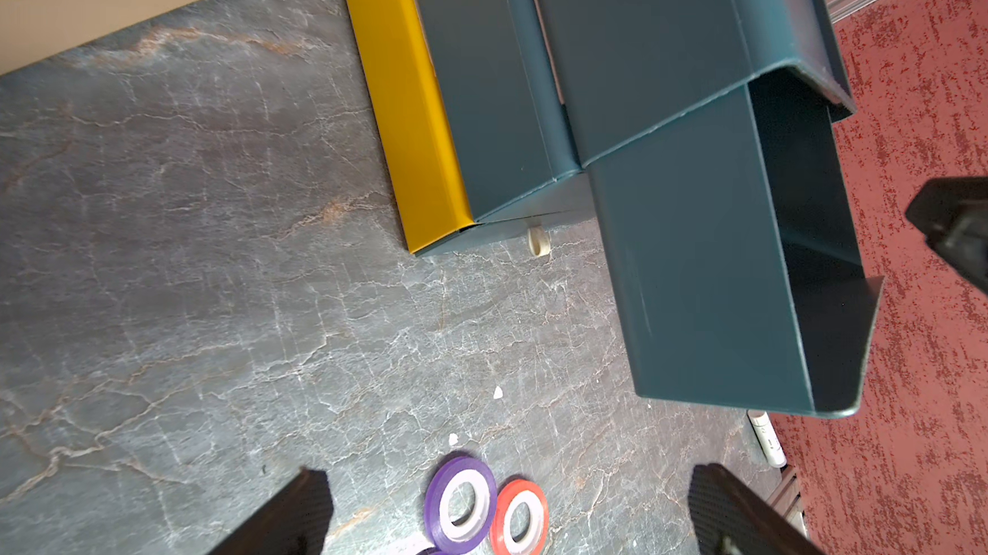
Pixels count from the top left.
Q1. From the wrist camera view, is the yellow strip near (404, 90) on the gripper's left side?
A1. yes

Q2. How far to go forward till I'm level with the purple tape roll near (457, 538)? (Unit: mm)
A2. Still 84 mm.

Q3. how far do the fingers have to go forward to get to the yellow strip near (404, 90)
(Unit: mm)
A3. Looks like 184 mm.

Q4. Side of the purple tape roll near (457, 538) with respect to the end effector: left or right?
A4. Left.

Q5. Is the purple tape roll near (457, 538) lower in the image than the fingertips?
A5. Yes.

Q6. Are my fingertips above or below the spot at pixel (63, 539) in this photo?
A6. The fingertips appear above the spot at pixel (63, 539) in the photo.

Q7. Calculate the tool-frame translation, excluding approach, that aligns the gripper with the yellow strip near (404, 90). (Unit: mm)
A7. The in-plane displacement from the gripper axis to the yellow strip near (404, 90) amounts to 63 mm to the left and 75 mm up.

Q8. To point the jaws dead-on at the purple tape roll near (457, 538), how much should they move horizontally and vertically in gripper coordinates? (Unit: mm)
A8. Move the gripper 35 mm to the left and 169 mm down.

